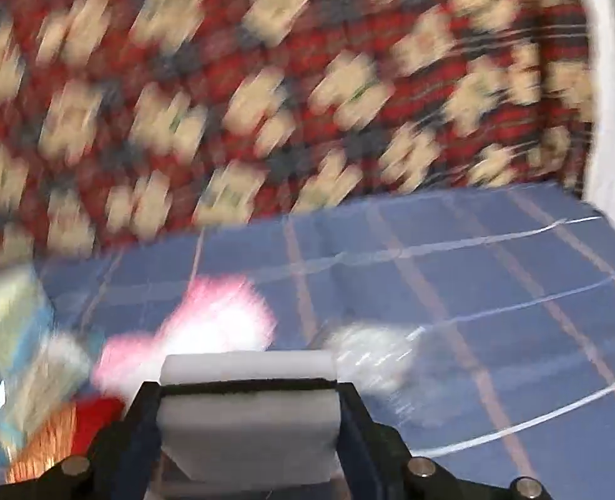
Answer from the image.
the white sponge at pixel (248, 424) distance from viewpoint ... 9.7 cm
closest between the surface at (66, 35) and the surface at (370, 3) ... the surface at (66, 35)
the surface at (264, 384)/the surface at (410, 371) farther from lens ... the surface at (410, 371)
camera-to-surface at (162, 231) distance ... 40.7 cm
lens-to-surface at (328, 94) distance ... 36.5 cm
measured depth of the surface at (379, 354) ... 19.4 cm
3D distance between the white sponge at pixel (248, 424) and the surface at (410, 371) ... 13.7 cm
